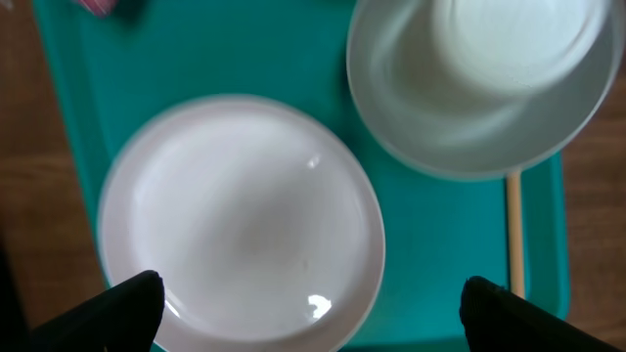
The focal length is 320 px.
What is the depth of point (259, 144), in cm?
20.1
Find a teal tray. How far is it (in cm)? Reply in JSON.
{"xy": [179, 50], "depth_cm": 19.9}
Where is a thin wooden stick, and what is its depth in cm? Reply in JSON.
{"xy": [514, 264], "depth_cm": 20.3}
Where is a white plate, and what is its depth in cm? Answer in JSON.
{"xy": [240, 210], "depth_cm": 21.1}
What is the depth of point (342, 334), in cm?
20.9
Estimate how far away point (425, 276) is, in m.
0.21
